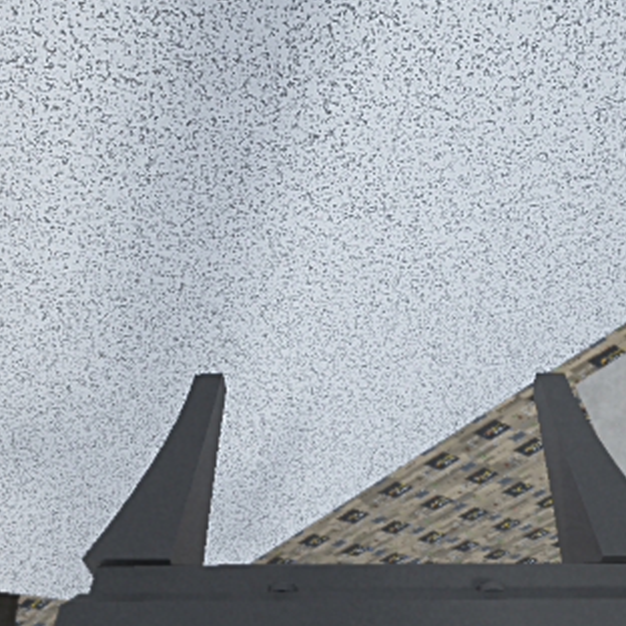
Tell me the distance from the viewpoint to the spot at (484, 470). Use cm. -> The camera is 254.3 cm from the spot at (484, 470).
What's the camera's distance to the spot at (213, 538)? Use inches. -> That's 19.4 in.
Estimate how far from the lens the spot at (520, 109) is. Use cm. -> I'd estimate 24.6 cm.
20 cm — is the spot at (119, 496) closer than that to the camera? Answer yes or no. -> no
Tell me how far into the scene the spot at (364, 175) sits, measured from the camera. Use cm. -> Roughly 26.2 cm from the viewpoint.
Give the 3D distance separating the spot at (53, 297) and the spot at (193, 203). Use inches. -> Around 3.1 in.
